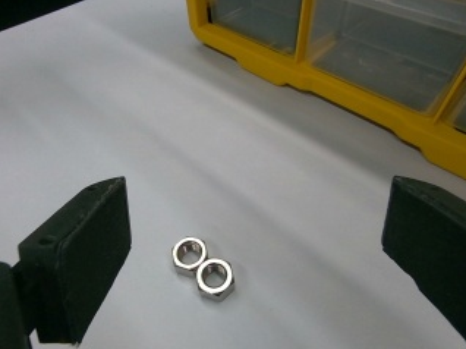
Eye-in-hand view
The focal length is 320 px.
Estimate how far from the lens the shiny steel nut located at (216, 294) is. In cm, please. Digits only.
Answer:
17.5
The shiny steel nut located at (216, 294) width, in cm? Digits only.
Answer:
2.1
